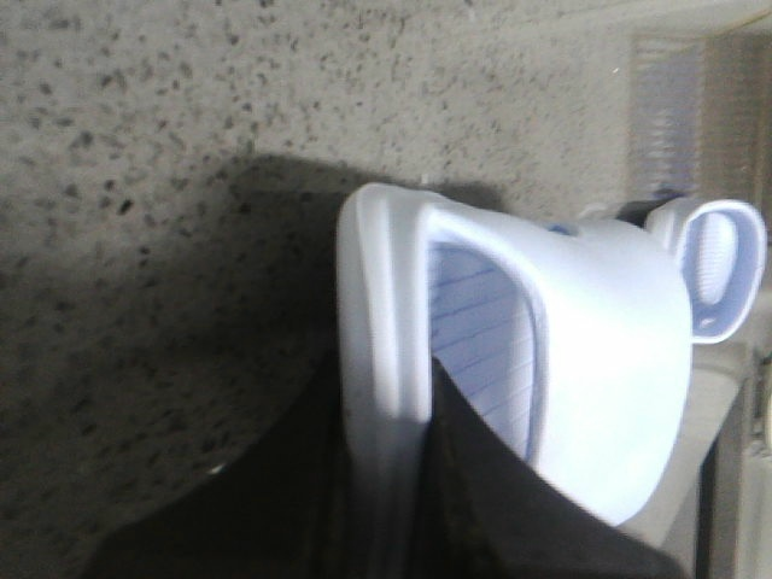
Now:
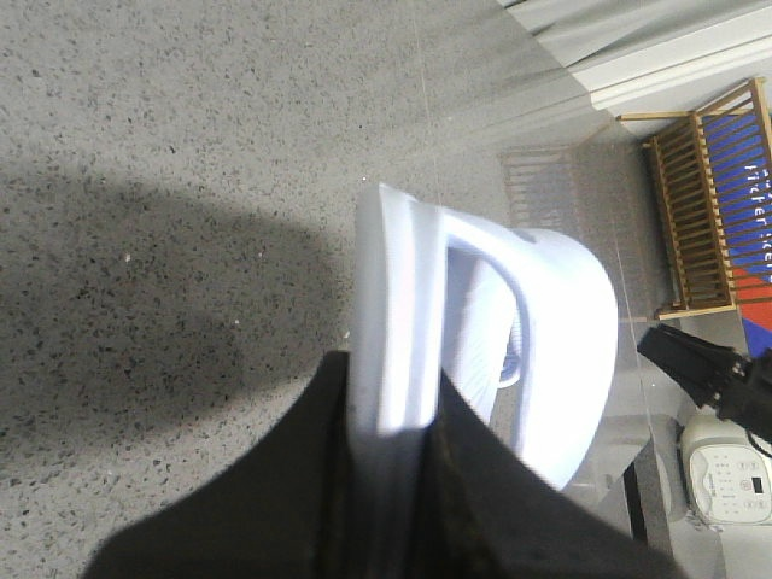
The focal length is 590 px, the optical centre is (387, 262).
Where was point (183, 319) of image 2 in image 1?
hidden
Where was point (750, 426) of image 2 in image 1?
out of view
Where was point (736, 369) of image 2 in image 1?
out of view
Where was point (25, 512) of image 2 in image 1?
hidden
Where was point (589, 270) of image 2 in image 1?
moved
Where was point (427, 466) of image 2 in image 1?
on the gripper
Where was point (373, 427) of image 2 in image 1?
moved
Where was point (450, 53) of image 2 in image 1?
out of view
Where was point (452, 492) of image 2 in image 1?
on the gripper
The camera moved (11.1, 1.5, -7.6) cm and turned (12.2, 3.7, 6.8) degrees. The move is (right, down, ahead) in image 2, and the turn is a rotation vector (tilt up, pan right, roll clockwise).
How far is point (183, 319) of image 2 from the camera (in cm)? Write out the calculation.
Same point in image 1: hidden, so can't triangulate
Estimated depth ≈ 27.3 cm
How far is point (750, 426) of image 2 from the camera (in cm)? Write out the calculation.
Same point in image 1: out of view, so can't triangulate
Estimated depth ≈ 50.5 cm
